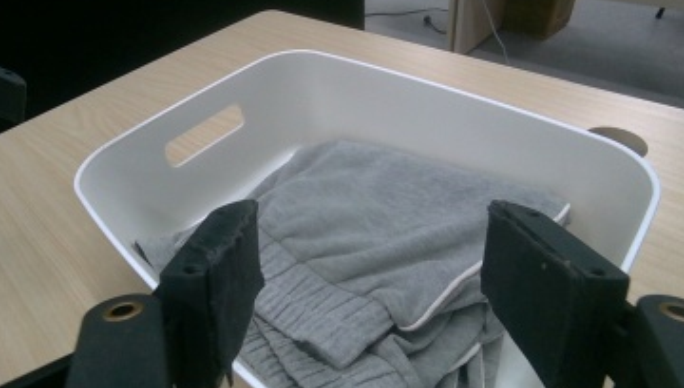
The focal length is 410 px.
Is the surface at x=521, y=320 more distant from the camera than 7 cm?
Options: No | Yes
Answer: Yes
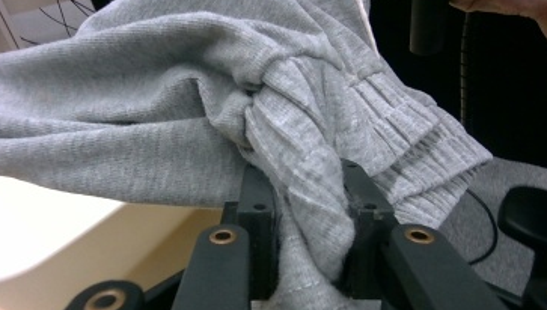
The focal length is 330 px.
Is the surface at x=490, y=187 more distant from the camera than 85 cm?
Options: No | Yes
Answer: Yes
